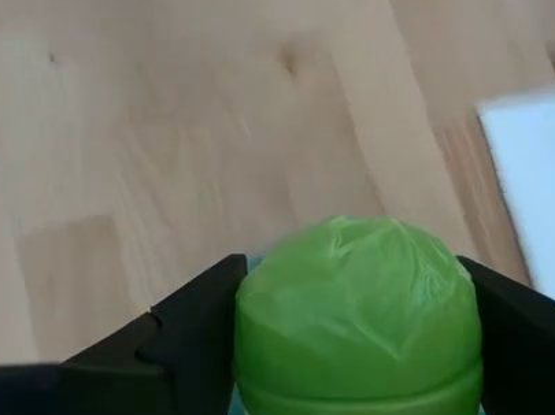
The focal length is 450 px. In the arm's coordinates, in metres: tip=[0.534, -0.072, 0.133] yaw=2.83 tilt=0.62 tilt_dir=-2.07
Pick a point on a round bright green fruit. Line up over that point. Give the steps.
Round bright green fruit: at (359, 322)
Spot straight below the gripper: (354, 280)
Offset right in the image ~ -0.008 m
Offset up in the image ~ -0.010 m
Image right, in the arm's axes = (cos(yaw), sin(yaw)) = (cos(2.83), sin(2.83)) = (-0.952, 0.307)
Image up, in the arm's axes = (-sin(yaw), cos(yaw)) = (-0.307, -0.952)
Move = offset right * image right + offset up * image up = -0.008 * (-0.952, 0.307) + (-0.010) * (-0.307, -0.952) = (0.011, 0.007) m
Target = tip + move = (0.534, -0.072) + (0.011, 0.007) = (0.545, -0.065) m
Length of the move = sqrt(0.011**2 + 0.007**2) = 0.013 m
Lined up before moving (within 0.02 m)? 0.013 < 0.02, so yes
